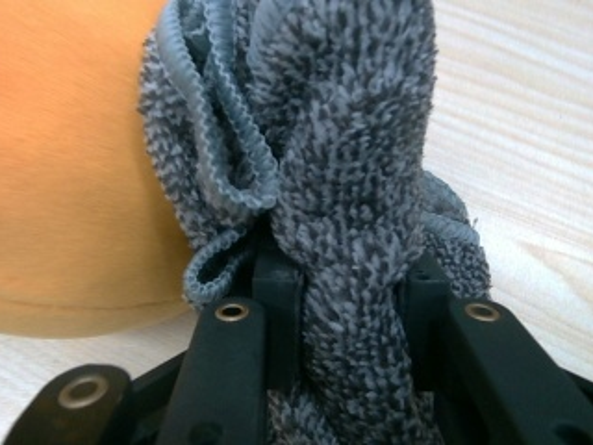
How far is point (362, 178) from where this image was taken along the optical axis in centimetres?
7.1

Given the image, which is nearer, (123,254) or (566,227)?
(123,254)

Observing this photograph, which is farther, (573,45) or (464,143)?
(573,45)

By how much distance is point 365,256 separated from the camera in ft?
0.242

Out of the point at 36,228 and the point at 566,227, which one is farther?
the point at 566,227

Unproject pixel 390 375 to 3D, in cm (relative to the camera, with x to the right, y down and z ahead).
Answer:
(1.7, 2.8, 7.4)

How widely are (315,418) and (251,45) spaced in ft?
0.233

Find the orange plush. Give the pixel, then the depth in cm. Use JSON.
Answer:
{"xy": [25, 158], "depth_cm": 9.5}

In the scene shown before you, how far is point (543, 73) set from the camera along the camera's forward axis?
200 mm

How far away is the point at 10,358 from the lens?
0.446 feet

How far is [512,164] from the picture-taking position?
0.179 m

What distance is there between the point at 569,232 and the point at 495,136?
0.172 feet

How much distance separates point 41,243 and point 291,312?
68 mm

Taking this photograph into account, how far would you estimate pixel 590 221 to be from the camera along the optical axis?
17.1cm

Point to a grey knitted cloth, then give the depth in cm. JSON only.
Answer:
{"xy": [341, 158], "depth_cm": 6.9}

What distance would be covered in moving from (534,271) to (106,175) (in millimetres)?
158

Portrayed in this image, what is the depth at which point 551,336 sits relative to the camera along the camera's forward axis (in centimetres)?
15.1

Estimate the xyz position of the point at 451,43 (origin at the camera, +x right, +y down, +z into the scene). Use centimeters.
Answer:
(7.9, -9.1, 20.4)

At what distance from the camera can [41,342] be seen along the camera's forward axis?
139 millimetres
